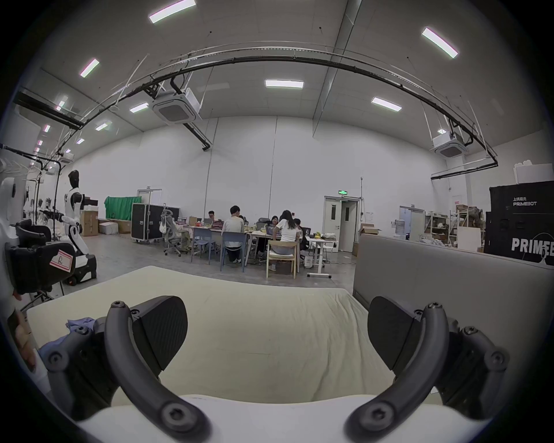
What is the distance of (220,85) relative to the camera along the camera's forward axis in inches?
160.49

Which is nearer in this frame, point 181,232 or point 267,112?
point 181,232

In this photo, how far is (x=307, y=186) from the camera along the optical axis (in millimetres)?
6055

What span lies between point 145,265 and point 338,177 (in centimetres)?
671.6

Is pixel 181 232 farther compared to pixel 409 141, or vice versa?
pixel 409 141

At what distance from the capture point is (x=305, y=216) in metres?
6.042

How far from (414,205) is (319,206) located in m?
5.082

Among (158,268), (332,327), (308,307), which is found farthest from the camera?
(158,268)

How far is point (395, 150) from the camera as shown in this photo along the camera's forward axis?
6.072 meters

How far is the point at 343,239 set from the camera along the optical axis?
21.197ft

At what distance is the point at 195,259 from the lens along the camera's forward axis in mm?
3505

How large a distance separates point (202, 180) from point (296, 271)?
5.107 meters

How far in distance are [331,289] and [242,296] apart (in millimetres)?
767

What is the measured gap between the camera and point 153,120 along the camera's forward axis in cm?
527.5

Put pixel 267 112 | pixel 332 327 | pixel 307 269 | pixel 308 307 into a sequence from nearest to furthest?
1. pixel 332 327
2. pixel 308 307
3. pixel 307 269
4. pixel 267 112

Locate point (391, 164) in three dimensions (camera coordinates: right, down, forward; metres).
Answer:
(5.275, -2.619, 6.079)

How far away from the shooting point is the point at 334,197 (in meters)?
6.050

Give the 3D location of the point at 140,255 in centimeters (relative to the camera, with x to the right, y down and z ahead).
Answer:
(-322.2, 81.2, 295.9)

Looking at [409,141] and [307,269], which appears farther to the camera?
[409,141]

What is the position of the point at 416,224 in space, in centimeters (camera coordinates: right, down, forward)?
(683.0, 13.9, 611.2)

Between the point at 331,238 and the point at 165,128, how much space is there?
28.697 ft

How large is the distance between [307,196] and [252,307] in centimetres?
548.6

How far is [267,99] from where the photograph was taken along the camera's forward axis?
16.297 ft
